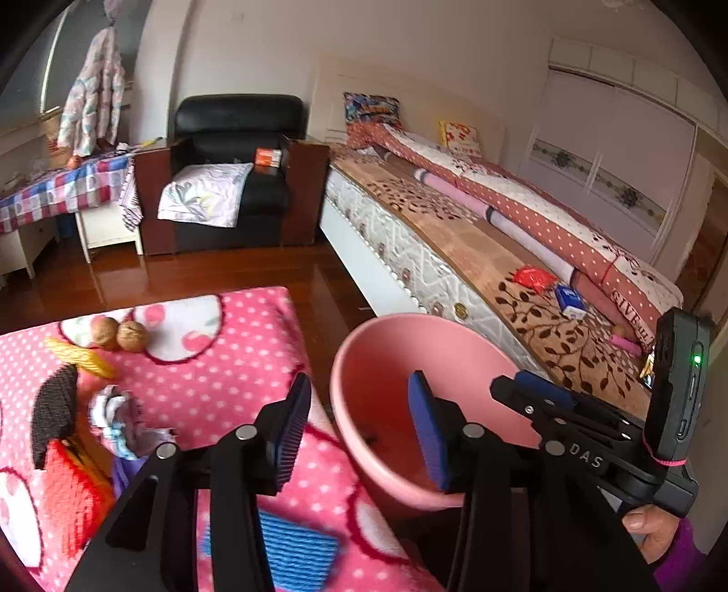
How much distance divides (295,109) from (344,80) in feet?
1.199

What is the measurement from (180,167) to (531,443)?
153.5 cm

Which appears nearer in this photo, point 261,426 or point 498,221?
point 261,426

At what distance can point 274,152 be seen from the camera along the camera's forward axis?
129.0cm

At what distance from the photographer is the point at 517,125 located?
1.934 m

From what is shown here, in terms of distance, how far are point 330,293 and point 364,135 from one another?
92.5 cm

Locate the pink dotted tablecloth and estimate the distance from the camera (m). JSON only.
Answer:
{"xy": [219, 364], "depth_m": 0.247}

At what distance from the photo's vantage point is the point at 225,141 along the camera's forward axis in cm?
122.2

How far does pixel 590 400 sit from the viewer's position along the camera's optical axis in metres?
0.154

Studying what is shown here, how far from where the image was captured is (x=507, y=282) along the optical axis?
1.651 ft

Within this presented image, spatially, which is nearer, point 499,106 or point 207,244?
point 207,244

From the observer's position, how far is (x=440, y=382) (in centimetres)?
36.1

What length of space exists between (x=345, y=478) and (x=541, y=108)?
10.886 feet

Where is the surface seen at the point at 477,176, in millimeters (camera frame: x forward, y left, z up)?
(786, -378, 431)

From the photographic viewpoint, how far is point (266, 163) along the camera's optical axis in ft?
4.279

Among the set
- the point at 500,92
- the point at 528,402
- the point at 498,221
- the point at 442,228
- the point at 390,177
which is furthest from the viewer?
the point at 500,92

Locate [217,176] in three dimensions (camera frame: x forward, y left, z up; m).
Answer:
(1.035, 0.641, 0.591)

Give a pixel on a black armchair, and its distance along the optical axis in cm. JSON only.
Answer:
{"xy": [237, 132], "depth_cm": 125.4}

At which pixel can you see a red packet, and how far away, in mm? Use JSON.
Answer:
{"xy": [535, 279], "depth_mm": 479}

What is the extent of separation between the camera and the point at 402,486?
6.44 inches
